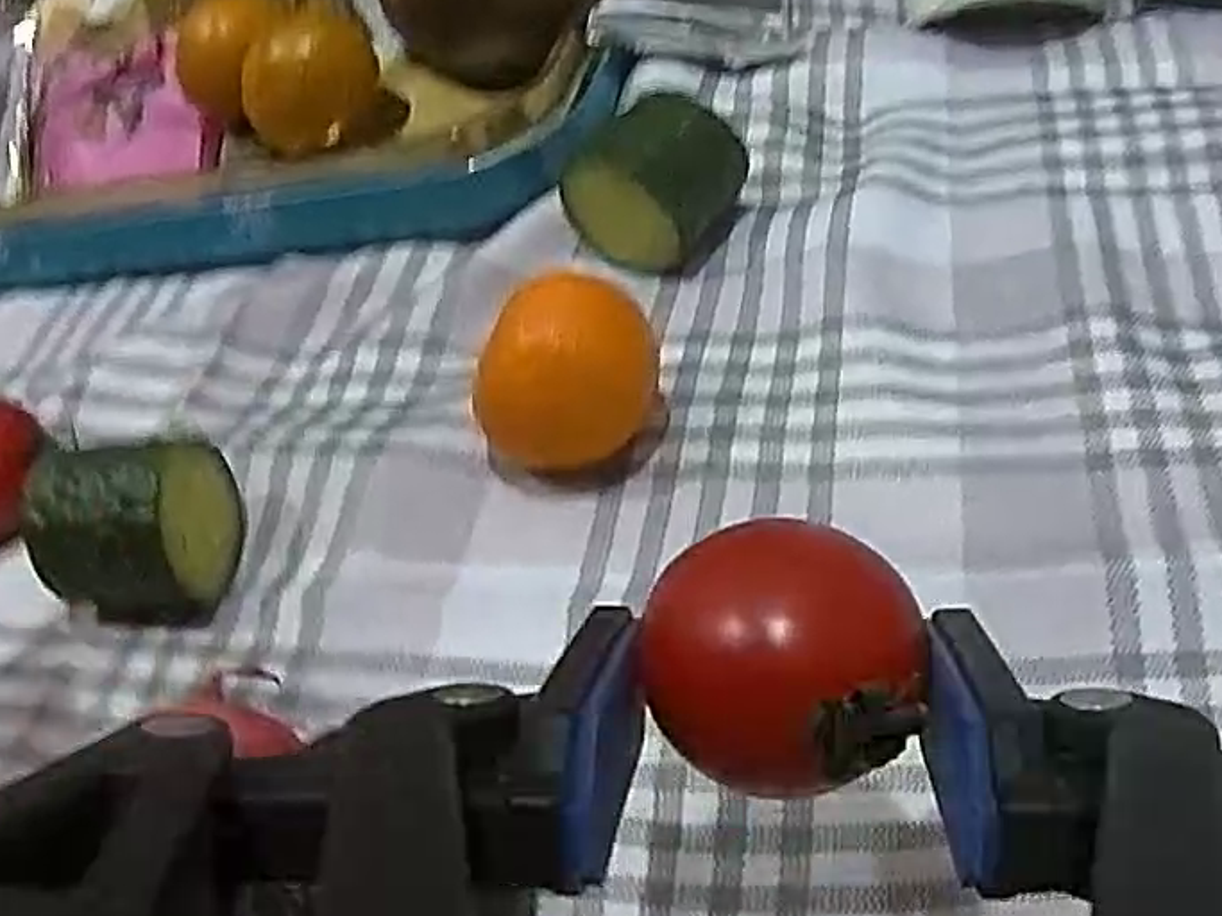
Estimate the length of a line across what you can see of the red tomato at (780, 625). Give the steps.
Real size ~ 2.9 cm
Edge pixels: (780, 519), (780, 797)
Size in pixels = 797 - 519 = 278 px
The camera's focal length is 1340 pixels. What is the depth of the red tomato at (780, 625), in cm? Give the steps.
Distance from the camera = focal length * real size / size in pixels = 1340 * 2.9 / 278 = 14.0 cm
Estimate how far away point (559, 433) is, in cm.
26.5
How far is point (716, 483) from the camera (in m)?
0.271
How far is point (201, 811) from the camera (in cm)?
7.9
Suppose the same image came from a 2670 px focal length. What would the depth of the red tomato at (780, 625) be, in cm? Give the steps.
Distance from the camera = focal length * real size / size in pixels = 2670 * 2.9 / 278 = 27.9 cm
